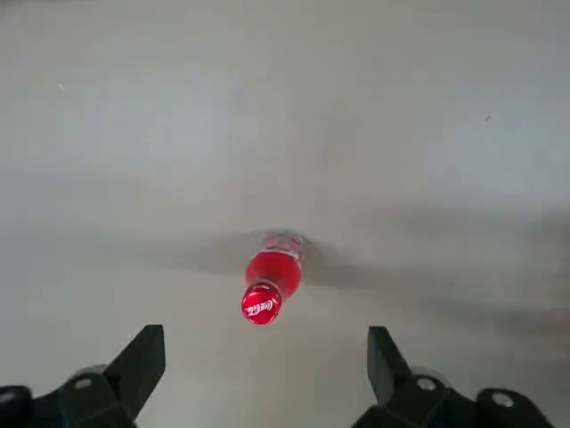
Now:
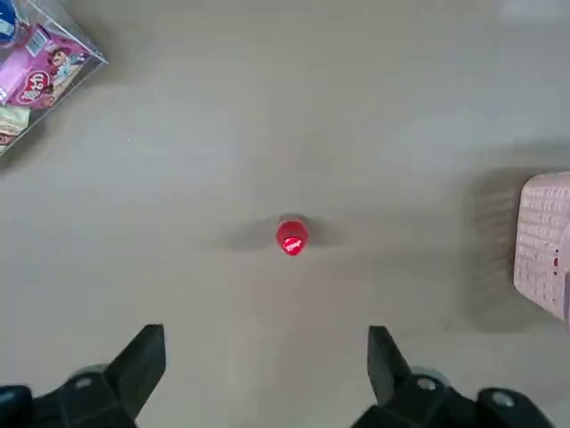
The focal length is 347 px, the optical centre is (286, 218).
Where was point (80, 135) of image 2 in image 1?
out of view
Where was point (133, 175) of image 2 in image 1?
[61, 145]
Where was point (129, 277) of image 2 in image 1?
[45, 290]
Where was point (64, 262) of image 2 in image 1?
out of view
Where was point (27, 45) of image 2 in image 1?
out of view
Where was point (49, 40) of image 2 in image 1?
out of view
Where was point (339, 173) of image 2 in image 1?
[365, 180]
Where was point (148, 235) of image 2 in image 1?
[75, 235]
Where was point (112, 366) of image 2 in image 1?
on the gripper
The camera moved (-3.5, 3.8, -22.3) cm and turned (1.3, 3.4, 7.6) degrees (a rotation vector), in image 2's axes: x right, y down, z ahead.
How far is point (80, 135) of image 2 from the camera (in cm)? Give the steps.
Same point in image 1: out of view, so can't triangulate
Estimated depth ≈ 63.3 cm
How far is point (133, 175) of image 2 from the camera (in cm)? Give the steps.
Same point in image 1: (61, 145)
Lens distortion: small
Corrected for the turn = (61, 145) rotated by (-1.3, -3.4, -7.6) degrees = (24, 183)
Disparity in x = 24 - 133 = -109 px
Pixels from centre = 24 - 286 = -262 px
Depth = (focal length × move right - pixels from centre × move ahead) / disparity = (347 × (-3.5) - (-262) × (-22.3)) / (-109) = (-1214.5 - 5842.6) / (-109) = -7057.1 / (-109) = 64.7 cm
